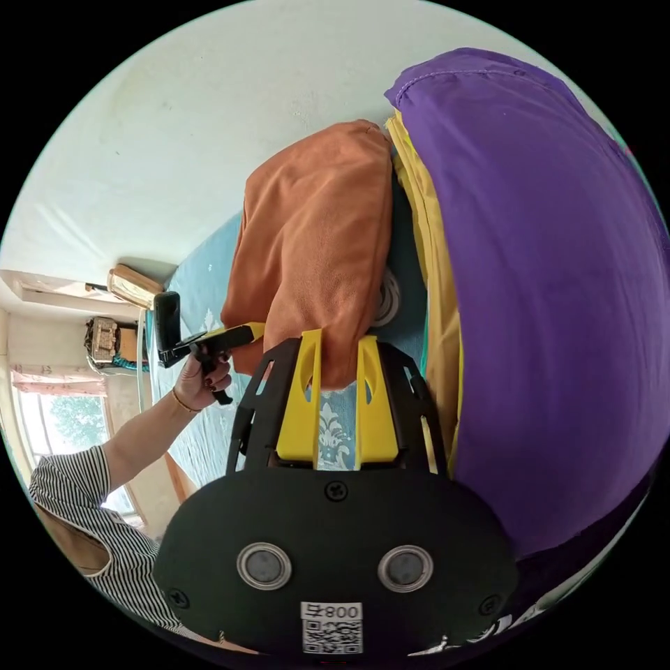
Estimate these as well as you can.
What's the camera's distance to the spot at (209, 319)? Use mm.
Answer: 583 millimetres
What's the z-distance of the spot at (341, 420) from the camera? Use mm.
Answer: 332 millimetres
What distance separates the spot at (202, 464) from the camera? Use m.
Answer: 0.620 metres
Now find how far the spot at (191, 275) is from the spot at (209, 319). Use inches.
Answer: 12.9 inches
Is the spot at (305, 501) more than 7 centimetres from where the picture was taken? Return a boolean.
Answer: False
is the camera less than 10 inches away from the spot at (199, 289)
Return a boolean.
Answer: False
